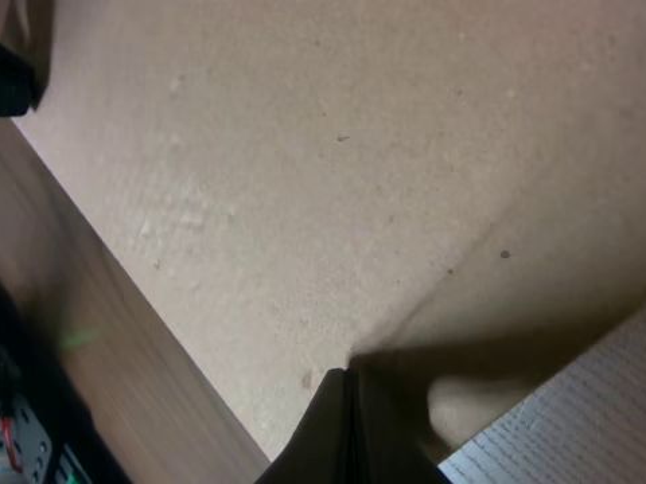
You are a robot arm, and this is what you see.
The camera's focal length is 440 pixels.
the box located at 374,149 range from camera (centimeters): 8.8
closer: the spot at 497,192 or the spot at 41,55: spot at 497,192
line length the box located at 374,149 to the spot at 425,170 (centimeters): 1.1
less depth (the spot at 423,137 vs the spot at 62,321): spot at 423,137
